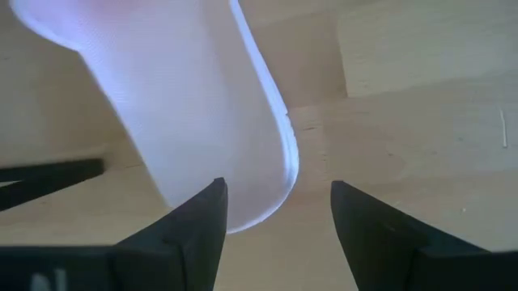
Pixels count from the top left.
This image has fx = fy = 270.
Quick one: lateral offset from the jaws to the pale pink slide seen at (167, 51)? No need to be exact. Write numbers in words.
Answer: left by sixty-five millimetres
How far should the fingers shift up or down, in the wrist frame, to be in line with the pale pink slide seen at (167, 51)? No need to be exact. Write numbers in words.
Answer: up by fifty-two millimetres
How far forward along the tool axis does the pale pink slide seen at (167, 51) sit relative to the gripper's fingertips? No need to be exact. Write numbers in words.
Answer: seventy millimetres
